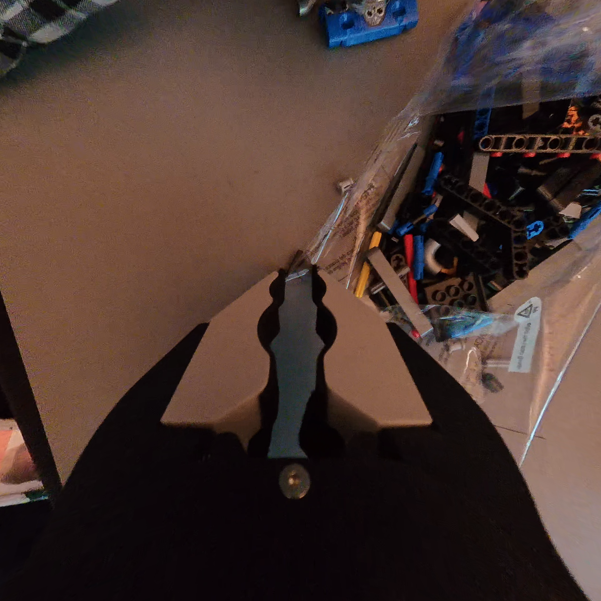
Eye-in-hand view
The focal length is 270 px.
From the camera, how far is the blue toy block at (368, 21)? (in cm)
16 cm.
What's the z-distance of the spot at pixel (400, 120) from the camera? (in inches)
6 in.
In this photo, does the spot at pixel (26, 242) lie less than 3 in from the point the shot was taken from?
No.
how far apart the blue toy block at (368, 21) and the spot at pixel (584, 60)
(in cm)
12 cm.
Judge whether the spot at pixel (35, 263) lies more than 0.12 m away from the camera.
Yes.
